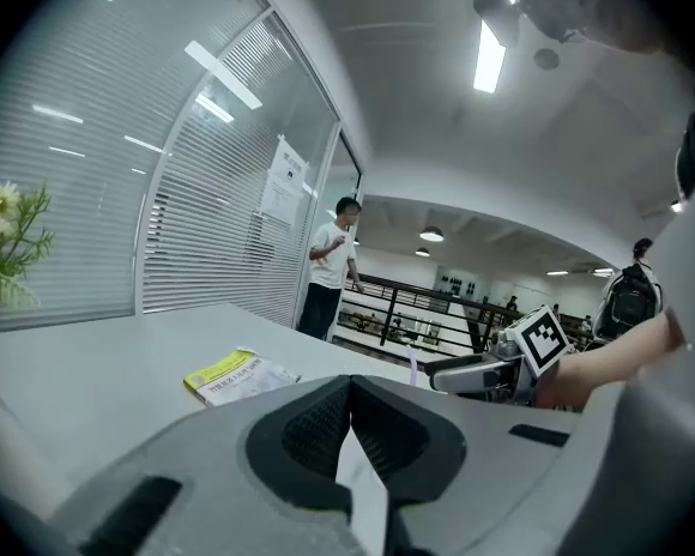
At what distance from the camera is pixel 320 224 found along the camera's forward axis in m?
1.683

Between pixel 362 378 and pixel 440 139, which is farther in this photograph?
pixel 440 139

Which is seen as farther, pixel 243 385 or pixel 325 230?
pixel 325 230

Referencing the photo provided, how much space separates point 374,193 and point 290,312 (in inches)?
78.32

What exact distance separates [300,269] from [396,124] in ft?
8.939

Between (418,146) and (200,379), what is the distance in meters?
3.204

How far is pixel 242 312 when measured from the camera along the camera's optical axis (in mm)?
761

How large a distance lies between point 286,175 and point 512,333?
126.3 cm

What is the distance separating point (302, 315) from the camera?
1.768 m

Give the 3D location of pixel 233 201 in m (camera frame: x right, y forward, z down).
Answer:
(-0.538, 0.742, -0.365)

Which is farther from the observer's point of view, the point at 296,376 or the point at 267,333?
the point at 267,333

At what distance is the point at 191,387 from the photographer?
0.254 meters

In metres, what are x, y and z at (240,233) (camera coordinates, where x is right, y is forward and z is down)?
(-0.543, 0.830, -0.233)

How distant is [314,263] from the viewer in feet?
5.735

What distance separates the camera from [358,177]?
2.334 meters

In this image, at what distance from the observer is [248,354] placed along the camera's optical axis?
1.351ft

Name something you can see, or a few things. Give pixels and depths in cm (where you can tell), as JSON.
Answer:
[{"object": "backpack", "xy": [630, 302]}, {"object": "white shirt", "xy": [332, 270], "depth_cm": 180.0}]

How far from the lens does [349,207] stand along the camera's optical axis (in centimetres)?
175.5
